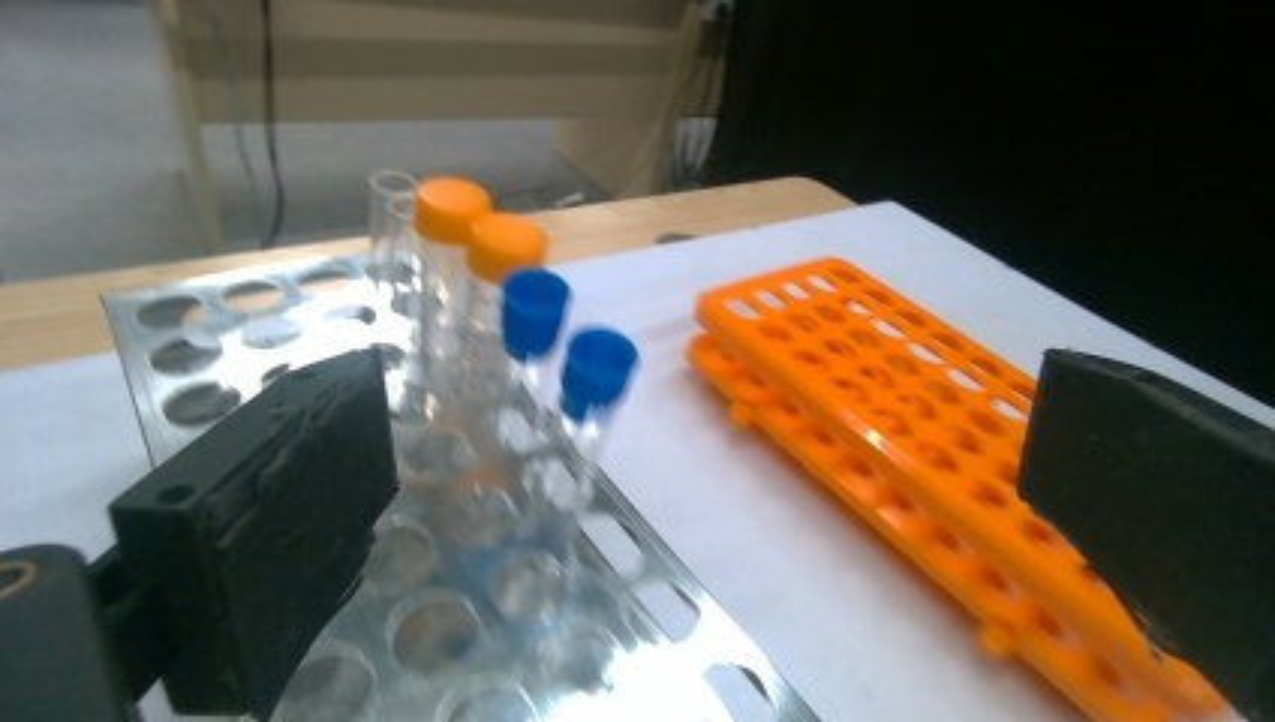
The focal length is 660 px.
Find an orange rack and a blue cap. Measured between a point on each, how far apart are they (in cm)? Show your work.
Orange rack: pixel (864, 383), depth ≈ 29.4 cm
Blue cap: pixel (536, 293), depth ≈ 15.2 cm
Gap across the image ≈ 12.8 cm
Depth gap = 29.4 - 15.2 = 14.2 cm
Straight-line distance = sqrt(gap across the image^2 + depth gap^2) = sqrt(12.8^2 + 14.2^2) = 19.1 cm
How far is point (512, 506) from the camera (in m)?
0.172
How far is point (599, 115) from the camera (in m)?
1.751
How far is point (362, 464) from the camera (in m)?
0.080
